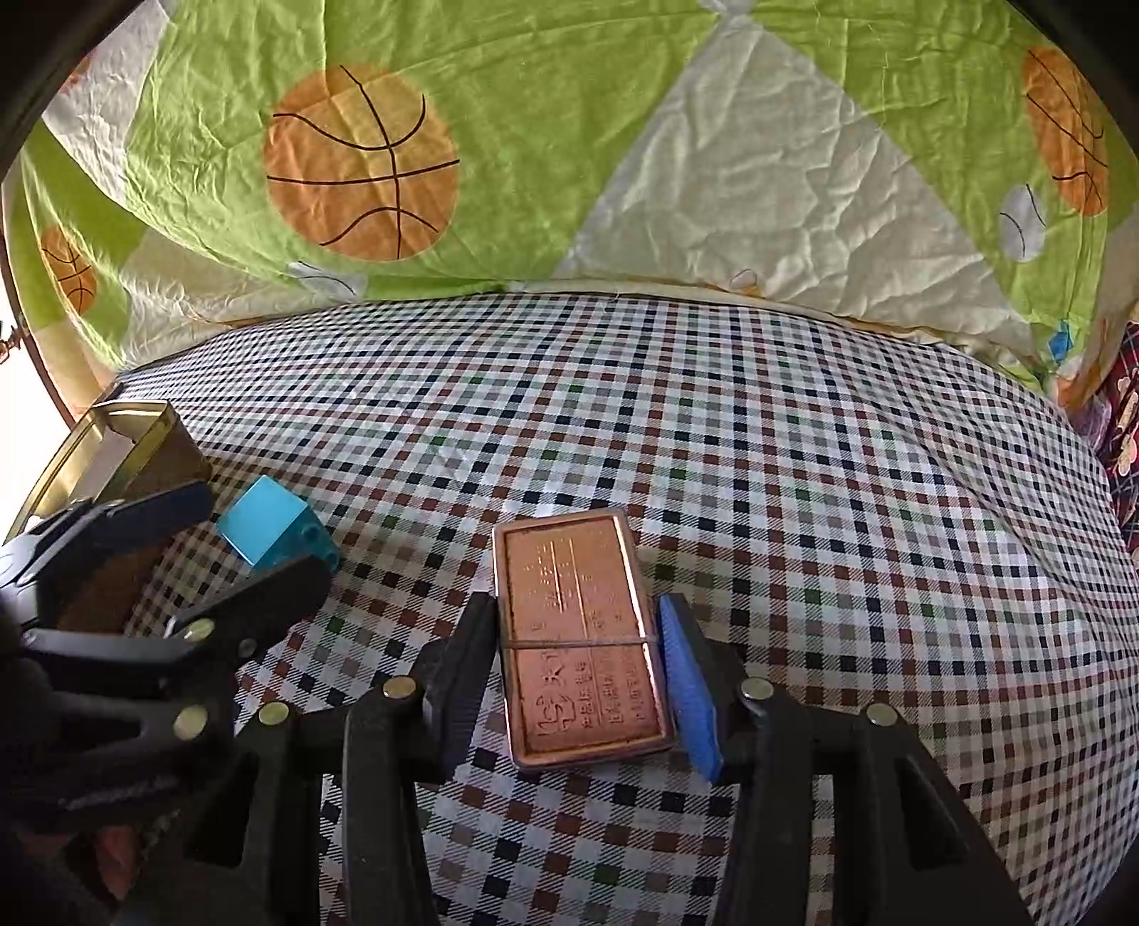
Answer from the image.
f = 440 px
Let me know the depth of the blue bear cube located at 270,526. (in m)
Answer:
about 0.126 m
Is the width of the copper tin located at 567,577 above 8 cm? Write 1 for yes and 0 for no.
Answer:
0
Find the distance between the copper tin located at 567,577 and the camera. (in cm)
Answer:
about 12.0 cm
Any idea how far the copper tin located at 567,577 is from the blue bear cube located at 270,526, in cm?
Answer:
about 10.5 cm
